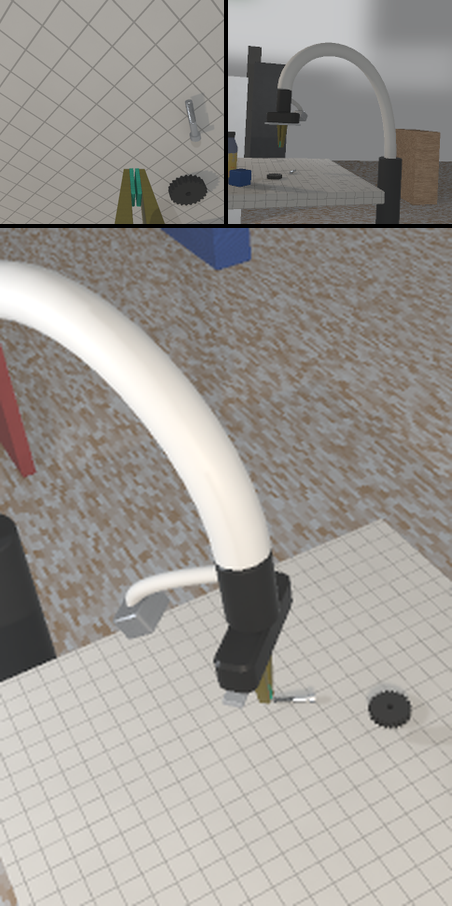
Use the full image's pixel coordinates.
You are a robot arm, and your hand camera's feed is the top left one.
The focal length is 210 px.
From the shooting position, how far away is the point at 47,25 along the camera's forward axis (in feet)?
0.469

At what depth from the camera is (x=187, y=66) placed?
15.7 cm

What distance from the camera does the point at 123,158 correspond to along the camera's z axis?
0.206 m

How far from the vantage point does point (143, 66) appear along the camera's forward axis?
157 mm

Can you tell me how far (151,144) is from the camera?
0.197m

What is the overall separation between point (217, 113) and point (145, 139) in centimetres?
6.7

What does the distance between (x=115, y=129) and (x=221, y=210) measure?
178mm

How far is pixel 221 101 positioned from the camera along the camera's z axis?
0.565ft

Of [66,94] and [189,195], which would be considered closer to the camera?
[66,94]

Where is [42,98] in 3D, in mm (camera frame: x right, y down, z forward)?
(-57, -11, 172)

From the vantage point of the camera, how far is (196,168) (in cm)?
21.3

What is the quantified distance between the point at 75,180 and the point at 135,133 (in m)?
0.086

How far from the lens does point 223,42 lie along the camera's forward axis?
147 mm

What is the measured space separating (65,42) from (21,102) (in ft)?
0.211

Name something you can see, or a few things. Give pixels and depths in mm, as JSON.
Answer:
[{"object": "bolt", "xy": [192, 121], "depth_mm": 174}, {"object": "gear", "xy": [187, 189], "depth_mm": 216}]

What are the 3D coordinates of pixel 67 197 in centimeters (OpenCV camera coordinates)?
(-5.0, 9.6, 23.6)
